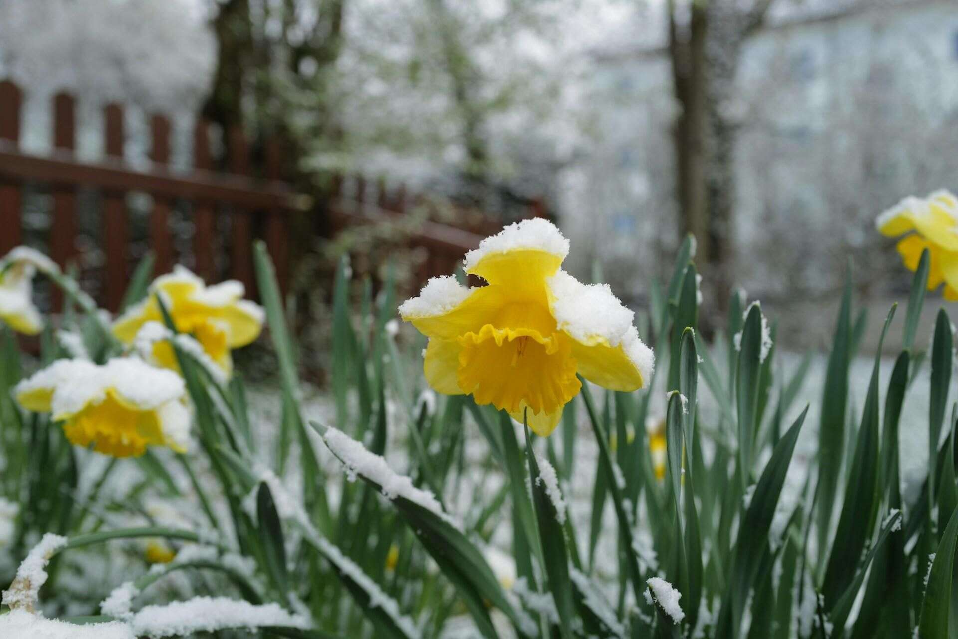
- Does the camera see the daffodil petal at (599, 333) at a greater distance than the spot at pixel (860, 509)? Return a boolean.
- False
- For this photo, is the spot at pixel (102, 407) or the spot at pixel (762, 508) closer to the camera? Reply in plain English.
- The spot at pixel (762, 508) sits closer.
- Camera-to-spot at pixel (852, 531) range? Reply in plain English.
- Its depth is about 41.9 cm.
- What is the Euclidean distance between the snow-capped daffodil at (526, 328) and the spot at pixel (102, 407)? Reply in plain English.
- About 23.2 cm, straight-line.
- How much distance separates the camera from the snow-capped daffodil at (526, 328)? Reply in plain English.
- The camera is 33.7 cm from the snow-capped daffodil at (526, 328).
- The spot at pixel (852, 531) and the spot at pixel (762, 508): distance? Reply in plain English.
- Around 6.6 cm, point to point.
